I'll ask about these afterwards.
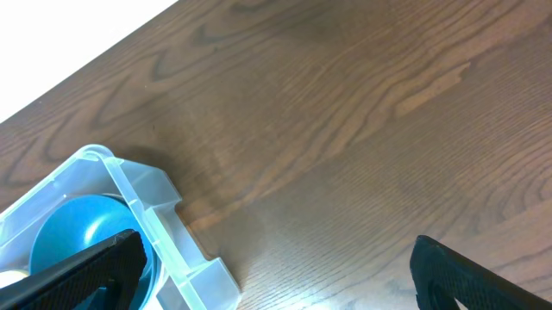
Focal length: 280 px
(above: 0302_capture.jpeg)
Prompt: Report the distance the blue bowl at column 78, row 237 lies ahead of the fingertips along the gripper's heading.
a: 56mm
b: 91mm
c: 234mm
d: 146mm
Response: c

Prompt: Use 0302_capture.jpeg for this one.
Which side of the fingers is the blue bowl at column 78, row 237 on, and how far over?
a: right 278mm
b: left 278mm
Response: b

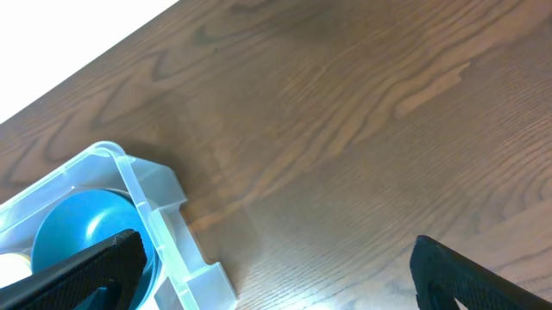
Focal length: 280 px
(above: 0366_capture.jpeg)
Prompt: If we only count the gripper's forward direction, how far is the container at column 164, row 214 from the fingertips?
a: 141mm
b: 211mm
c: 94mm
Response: b

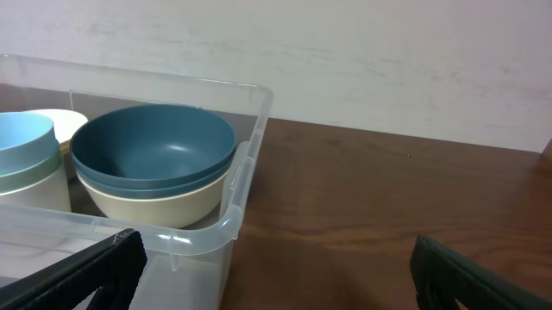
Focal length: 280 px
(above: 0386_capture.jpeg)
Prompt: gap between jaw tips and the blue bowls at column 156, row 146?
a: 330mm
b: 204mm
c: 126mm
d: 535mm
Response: a

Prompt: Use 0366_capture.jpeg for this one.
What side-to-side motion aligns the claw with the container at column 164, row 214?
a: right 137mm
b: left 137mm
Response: b

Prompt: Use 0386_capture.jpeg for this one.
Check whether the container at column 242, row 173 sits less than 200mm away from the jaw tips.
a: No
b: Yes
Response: b

